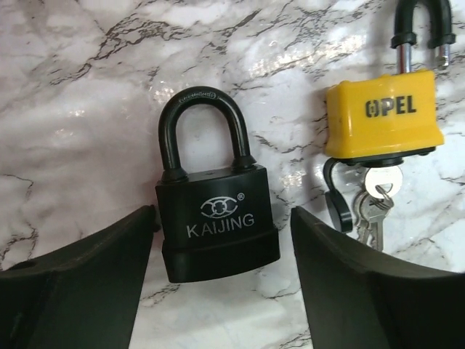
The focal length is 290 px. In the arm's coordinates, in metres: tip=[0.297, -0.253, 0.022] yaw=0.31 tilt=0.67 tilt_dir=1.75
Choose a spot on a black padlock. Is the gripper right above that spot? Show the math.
Black padlock: at (216, 221)
Going straight down, the gripper lands at: (222, 213)
Gap right in the picture ≈ -0.003 m
Gap up in the picture ≈ 0.004 m
Picture right, in the arm's axes = (cos(yaw), sin(yaw)) = (cos(0.31), sin(0.31)) = (0.952, 0.305)
Picture up, in the arm's axes = (-sin(yaw), cos(yaw)) = (-0.305, 0.952)
Move = gap right × picture right + gap up × picture up = -0.003 × (0.952, 0.305) + 0.004 × (-0.305, 0.952) = (-0.004, 0.003) m
New position = tip + move = (0.297, -0.253) + (-0.004, 0.003) = (0.293, -0.250) m
Length of the move = √((-0.004)² + 0.003²) = 0.005 m
Lined up (within 0.02 m)? 0.005 < 0.02, so yes
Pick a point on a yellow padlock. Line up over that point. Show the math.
Yellow padlock: at (382, 120)
Going straight down, the gripper lands at: (222, 213)
Gap right in the picture ≈ 0.070 m
Gap up in the picture ≈ 0.048 m
Picture right, in the arm's axes = (cos(yaw), sin(yaw)) = (cos(0.31), sin(0.31)) = (0.952, 0.305)
Picture up, in the arm's axes = (-sin(yaw), cos(yaw)) = (-0.305, 0.952)
Move = gap right × picture right + gap up × picture up = 0.070 × (0.952, 0.305) + 0.048 × (-0.305, 0.952) = (0.052, 0.067) m
New position = tip + move = (0.297, -0.253) + (0.052, 0.067) = (0.349, -0.186) m
Length of the move = √(0.052² + 0.067²) = 0.085 m
Lined up before the move (within 0.02 m)? 0.085 ≥ 0.02, so no
